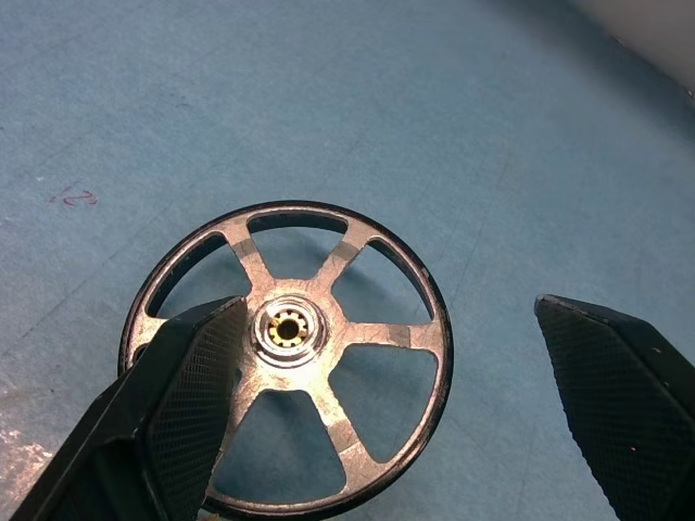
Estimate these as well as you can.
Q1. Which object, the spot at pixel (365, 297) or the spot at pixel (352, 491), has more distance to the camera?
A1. The spot at pixel (365, 297)

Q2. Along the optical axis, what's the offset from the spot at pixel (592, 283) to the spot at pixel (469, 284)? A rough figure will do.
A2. -35 mm

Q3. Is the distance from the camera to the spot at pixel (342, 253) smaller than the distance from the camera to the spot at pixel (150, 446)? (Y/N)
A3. N

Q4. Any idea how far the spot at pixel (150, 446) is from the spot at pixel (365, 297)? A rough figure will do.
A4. 124 mm

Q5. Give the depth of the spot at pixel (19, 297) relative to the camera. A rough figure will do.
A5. 129 mm

